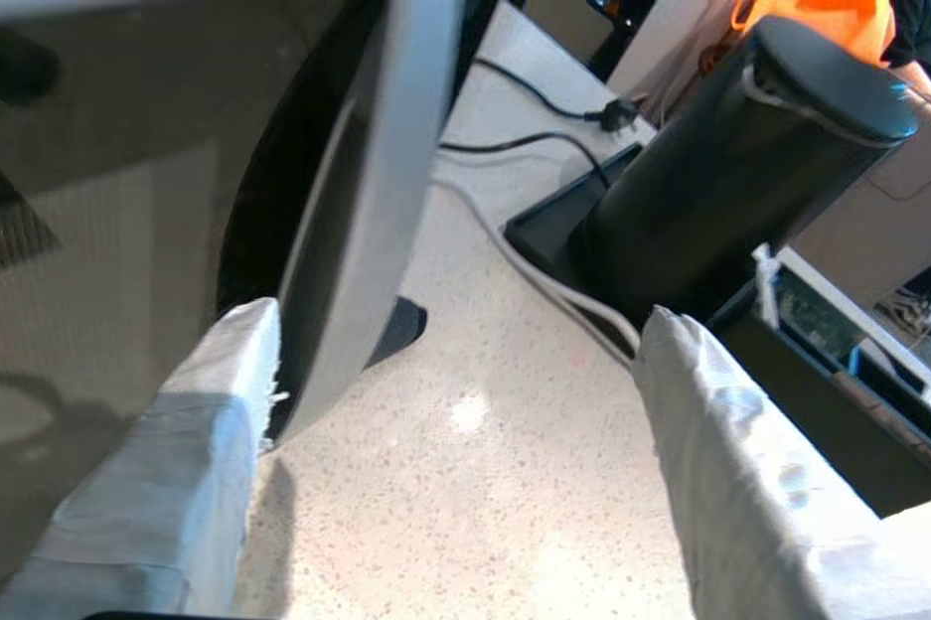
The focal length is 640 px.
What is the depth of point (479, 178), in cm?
57.0
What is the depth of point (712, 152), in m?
0.398
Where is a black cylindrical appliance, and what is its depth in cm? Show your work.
Position in the image: (733, 149)
Opposite edges: (680, 112), (787, 235)
Size in pixels = √((787 - 680)² + (235 - 112)²) = 163 px
Real size ≈ 10.7 cm
Distance from the camera = focal length · real size / size in pixels = 640 · 10.7 / 163 = 42.0 cm
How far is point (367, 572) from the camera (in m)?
0.342
